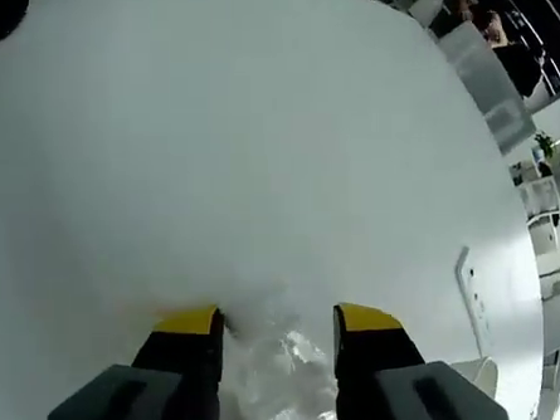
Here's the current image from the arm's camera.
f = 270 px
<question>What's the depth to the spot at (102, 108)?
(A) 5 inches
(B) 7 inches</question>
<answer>(A)</answer>
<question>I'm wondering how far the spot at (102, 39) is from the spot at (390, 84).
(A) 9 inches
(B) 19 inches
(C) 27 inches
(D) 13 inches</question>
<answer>(D)</answer>
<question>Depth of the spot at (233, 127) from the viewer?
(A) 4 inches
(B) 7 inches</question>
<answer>(B)</answer>
